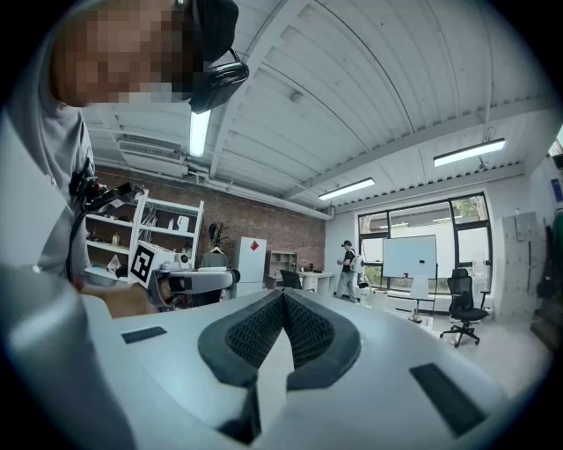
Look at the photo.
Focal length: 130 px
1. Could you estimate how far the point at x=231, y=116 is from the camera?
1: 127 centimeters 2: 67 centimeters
1
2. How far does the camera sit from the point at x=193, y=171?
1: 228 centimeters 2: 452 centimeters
1
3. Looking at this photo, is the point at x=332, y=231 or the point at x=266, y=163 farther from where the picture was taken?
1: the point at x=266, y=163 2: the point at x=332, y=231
2
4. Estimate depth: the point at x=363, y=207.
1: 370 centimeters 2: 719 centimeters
1
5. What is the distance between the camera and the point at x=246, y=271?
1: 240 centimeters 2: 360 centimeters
1
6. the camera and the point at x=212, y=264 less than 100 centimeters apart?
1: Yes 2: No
2
